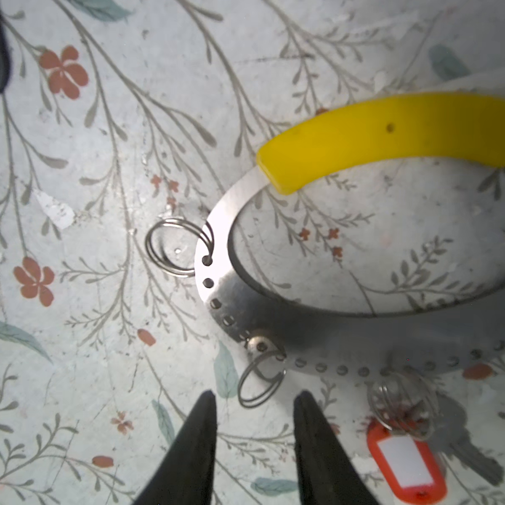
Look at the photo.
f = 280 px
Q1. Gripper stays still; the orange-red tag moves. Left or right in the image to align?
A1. left

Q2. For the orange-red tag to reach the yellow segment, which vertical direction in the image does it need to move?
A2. up

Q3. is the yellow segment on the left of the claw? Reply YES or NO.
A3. NO

